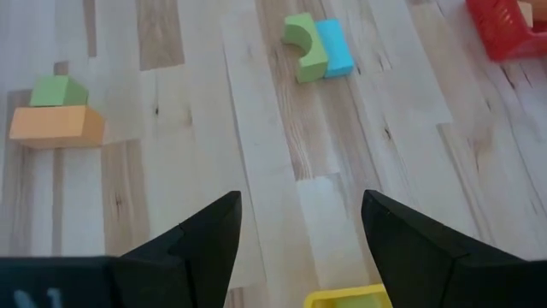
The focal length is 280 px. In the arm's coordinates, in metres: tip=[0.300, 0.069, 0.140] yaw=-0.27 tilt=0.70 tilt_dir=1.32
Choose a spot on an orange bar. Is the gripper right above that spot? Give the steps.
Orange bar: at (55, 127)
Where the gripper would land: (290, 231)
Offset right in the image ~ -0.202 m
Offset up in the image ~ 0.083 m
Image right, in the arm's axes = (cos(yaw), sin(yaw)) = (cos(-0.27), sin(-0.27)) = (0.964, -0.267)
Image up, in the arm's axes = (-sin(yaw), cos(yaw)) = (0.267, 0.964)
Move = offset right * image right + offset up * image up = -0.202 * (0.964, -0.267) + 0.083 * (0.267, 0.964) = (-0.173, 0.134) m
Goal = tip + move = (0.300, 0.069) + (-0.173, 0.134) = (0.127, 0.203) m
Length of the move = sqrt((-0.173)**2 + 0.134**2) = 0.219 m
Lined up (within 0.02 m)? 0.219 >= 0.02, so no
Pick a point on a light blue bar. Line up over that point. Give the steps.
Light blue bar: at (332, 47)
Where the gripper would land: (290, 231)
Offset right in the image ~ 0.046 m
Offset up in the image ~ 0.183 m
Image right, in the arm's axes = (cos(yaw), sin(yaw)) = (cos(-0.27), sin(-0.27)) = (0.964, -0.267)
Image up, in the arm's axes = (-sin(yaw), cos(yaw)) = (0.267, 0.964)
Move = offset right * image right + offset up * image up = 0.046 * (0.964, -0.267) + 0.183 * (0.267, 0.964) = (0.093, 0.164) m
Goal = tip + move = (0.300, 0.069) + (0.093, 0.164) = (0.393, 0.233) m
Length of the move = sqrt(0.093**2 + 0.164**2) = 0.189 m
Lined up to begin with (within 0.02 m)? 0.189 >= 0.02, so no
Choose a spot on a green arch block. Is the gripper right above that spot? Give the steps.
Green arch block: at (304, 47)
Where the gripper would land: (290, 231)
Offset right in the image ~ 0.017 m
Offset up in the image ~ 0.188 m
Image right, in the arm's axes = (cos(yaw), sin(yaw)) = (cos(-0.27), sin(-0.27)) = (0.964, -0.267)
Image up, in the arm's axes = (-sin(yaw), cos(yaw)) = (0.267, 0.964)
Move = offset right * image right + offset up * image up = 0.017 * (0.964, -0.267) + 0.188 * (0.267, 0.964) = (0.067, 0.177) m
Goal = tip + move = (0.300, 0.069) + (0.067, 0.177) = (0.367, 0.246) m
Length of the move = sqrt(0.067**2 + 0.177**2) = 0.189 m
Lined up (within 0.02 m)? 0.189 >= 0.02, so no
